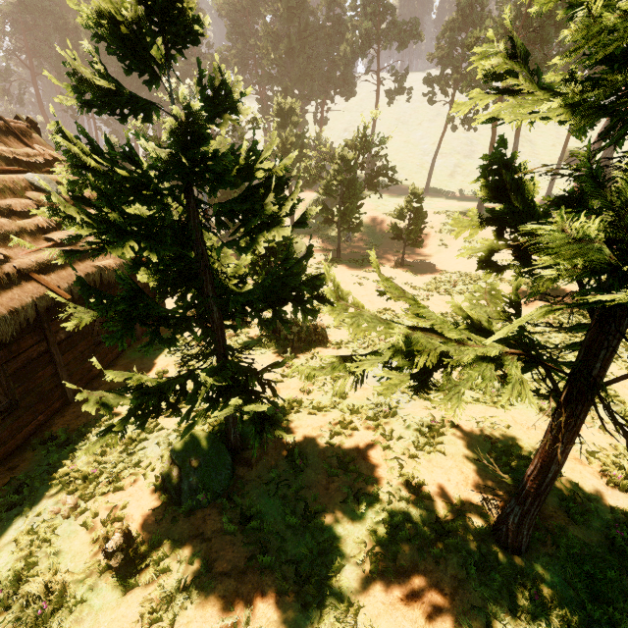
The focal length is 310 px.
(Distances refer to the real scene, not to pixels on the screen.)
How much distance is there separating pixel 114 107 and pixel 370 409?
8724 millimetres

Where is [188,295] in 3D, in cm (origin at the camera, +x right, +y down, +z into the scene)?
(-737, -107, 1850)

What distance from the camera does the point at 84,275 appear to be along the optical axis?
9375 mm

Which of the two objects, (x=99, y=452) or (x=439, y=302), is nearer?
(x=99, y=452)

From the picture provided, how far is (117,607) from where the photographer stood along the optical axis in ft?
16.9

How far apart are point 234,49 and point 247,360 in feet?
196

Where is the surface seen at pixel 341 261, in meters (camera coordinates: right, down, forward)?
(2.41, -4.52, 27.03)

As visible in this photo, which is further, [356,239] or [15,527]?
[356,239]

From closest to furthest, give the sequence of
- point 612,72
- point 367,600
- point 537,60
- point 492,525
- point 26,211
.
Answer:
point 612,72
point 367,600
point 492,525
point 26,211
point 537,60

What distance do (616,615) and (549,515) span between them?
1.51m

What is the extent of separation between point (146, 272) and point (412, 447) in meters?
7.15

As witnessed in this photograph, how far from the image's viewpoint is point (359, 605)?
16.7 ft

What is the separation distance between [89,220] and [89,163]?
714 millimetres

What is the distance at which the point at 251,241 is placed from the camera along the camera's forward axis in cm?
507

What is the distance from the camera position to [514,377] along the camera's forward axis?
4016 millimetres

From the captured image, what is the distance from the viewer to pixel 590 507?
6.32 metres

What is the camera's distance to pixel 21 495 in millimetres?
6785

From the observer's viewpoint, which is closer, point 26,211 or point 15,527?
point 15,527

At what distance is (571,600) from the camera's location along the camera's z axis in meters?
5.03

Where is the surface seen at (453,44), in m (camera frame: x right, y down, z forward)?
(17.13, -33.00, 38.47)

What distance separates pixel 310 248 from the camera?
570 centimetres

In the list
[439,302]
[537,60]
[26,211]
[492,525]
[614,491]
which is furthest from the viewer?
[537,60]

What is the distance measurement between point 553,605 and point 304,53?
58579 millimetres
